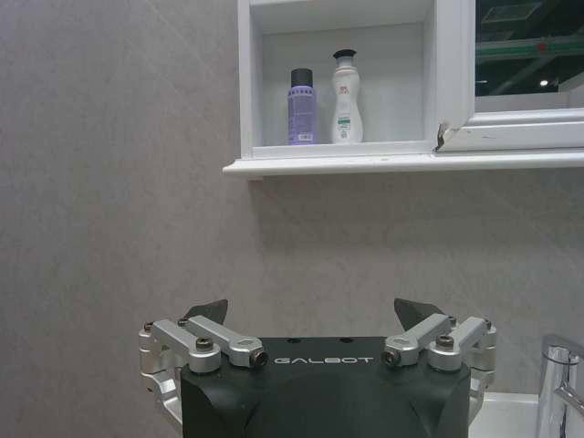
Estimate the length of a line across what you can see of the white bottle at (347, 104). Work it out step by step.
Physical span ≈ 14.0 cm
Edge pixels: (347, 49), (347, 142)
Apparent span = 142 - 49 = 93 px
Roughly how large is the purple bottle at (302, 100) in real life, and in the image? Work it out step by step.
Physical span ≈ 12.3 cm
Edge pixels: (302, 67), (302, 144)
Apparent span = 144 - 67 = 77 px
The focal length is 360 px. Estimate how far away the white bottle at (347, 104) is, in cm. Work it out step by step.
Distance = focal length * physical span / apparent span = 360 * 14.0 / 93 = 54.2 cm
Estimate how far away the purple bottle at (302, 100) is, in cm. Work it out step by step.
Distance = focal length * physical span / apparent span = 360 * 12.3 / 77 = 57.5 cm
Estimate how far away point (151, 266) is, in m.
0.658
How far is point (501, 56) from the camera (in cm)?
53.6
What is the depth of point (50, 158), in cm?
67.0
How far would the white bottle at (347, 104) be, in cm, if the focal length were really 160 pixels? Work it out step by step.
Distance = focal length * physical span / apparent span = 160 * 14.0 / 93 = 24.1 cm
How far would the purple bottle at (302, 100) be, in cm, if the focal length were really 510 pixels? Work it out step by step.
Distance = focal length * physical span / apparent span = 510 * 12.3 / 77 = 81.5 cm
